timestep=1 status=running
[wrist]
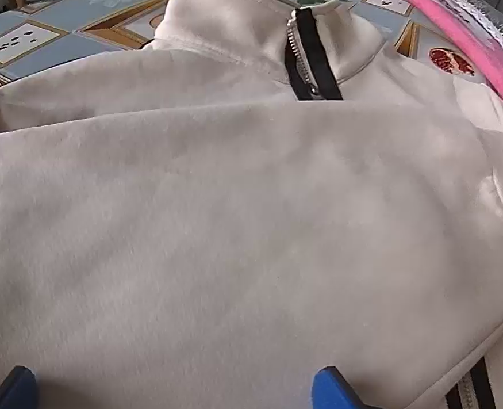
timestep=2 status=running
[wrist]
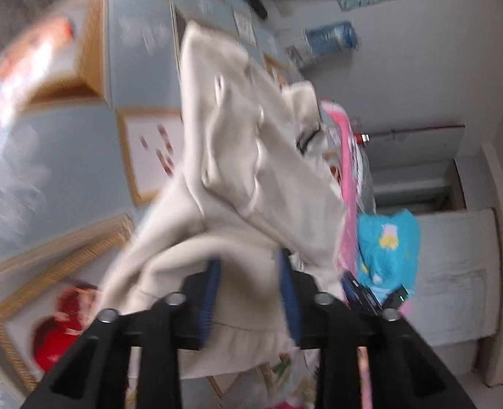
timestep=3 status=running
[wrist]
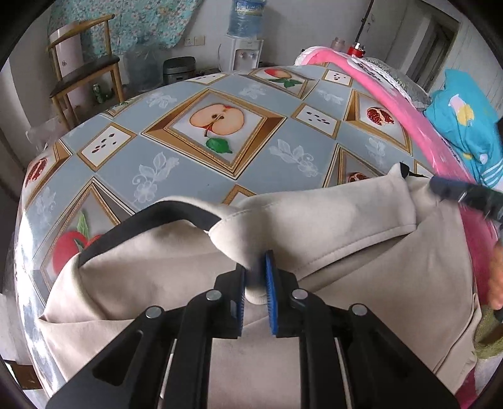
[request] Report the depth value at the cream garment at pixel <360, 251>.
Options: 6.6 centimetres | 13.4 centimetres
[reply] 13.4 centimetres
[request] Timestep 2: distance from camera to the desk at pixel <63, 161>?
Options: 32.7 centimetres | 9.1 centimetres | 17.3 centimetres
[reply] 9.1 centimetres
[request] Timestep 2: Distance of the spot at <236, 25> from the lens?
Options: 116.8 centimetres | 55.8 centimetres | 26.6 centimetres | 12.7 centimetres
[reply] 26.6 centimetres
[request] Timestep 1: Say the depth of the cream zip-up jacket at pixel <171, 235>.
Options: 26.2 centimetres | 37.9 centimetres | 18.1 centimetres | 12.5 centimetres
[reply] 12.5 centimetres
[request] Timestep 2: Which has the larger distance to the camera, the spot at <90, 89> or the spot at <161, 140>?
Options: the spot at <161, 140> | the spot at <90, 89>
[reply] the spot at <161, 140>
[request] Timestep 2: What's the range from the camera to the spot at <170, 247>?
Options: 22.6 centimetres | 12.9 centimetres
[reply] 12.9 centimetres
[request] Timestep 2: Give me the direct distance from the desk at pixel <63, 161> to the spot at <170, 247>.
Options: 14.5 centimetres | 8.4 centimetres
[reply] 8.4 centimetres
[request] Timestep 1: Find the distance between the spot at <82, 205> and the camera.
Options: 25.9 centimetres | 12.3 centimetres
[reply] 12.3 centimetres
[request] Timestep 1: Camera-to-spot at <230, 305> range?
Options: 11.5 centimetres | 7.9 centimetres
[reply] 11.5 centimetres
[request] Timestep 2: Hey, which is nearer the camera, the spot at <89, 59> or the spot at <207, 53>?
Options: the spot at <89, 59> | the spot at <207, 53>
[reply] the spot at <89, 59>
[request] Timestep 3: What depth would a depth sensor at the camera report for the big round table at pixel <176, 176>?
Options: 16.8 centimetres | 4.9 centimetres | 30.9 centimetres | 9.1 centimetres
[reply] 16.8 centimetres
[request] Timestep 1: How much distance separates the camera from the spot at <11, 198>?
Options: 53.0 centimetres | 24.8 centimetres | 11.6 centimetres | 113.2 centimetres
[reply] 11.6 centimetres
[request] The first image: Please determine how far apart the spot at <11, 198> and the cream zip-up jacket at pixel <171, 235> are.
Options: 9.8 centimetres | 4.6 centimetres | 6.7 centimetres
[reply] 6.7 centimetres
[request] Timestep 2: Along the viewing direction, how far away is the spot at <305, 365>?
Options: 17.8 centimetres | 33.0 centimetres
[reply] 33.0 centimetres
